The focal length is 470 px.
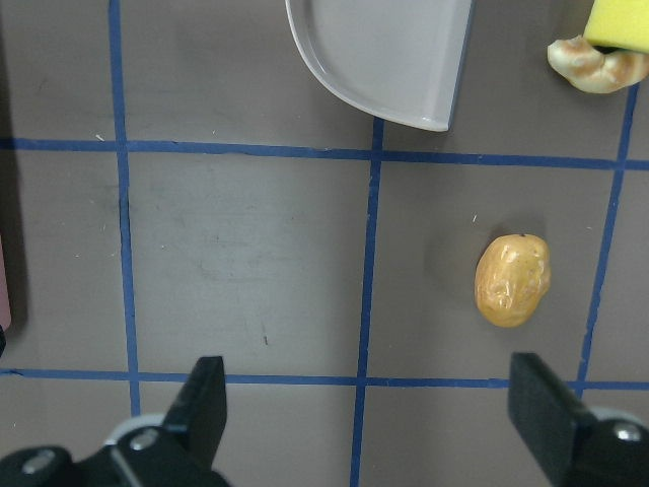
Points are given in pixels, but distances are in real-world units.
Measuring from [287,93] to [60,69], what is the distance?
0.671ft

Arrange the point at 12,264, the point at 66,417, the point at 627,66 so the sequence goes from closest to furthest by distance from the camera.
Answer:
the point at 627,66
the point at 12,264
the point at 66,417

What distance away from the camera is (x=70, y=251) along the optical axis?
1.515 ft

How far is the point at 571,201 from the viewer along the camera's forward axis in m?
0.464

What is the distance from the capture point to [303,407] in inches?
19.99

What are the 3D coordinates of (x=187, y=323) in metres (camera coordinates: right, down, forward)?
(-0.148, 0.082, 0.483)

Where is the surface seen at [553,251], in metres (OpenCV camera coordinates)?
(0.221, 0.009, 0.475)

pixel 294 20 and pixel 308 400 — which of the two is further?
pixel 308 400

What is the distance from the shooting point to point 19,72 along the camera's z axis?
1.389 feet

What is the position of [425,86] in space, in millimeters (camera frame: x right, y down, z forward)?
(85, -143, 435)

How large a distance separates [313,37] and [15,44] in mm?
265

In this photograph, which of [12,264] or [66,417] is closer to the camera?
[12,264]

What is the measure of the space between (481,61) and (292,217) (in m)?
0.227

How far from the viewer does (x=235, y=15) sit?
419mm

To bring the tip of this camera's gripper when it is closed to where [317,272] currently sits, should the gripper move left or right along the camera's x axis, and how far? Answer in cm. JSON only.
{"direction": "left", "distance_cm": 2.6}

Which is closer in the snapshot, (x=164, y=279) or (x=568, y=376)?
(x=164, y=279)

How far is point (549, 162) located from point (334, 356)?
0.287 m

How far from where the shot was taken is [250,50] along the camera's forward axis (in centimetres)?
42.5

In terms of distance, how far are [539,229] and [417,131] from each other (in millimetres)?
158

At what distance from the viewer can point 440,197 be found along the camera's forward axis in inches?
18.13

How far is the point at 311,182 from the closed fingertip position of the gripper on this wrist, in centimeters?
31.1

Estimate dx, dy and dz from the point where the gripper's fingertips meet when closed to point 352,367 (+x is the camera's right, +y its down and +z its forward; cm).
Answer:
(0.9, 9.3, 34.0)

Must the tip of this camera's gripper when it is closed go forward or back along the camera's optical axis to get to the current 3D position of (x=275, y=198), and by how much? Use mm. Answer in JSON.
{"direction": "forward", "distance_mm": 297}

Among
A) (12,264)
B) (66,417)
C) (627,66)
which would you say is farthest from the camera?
(66,417)

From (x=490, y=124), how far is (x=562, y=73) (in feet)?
0.239

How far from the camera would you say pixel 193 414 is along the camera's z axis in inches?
4.33

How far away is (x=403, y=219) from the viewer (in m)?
0.465
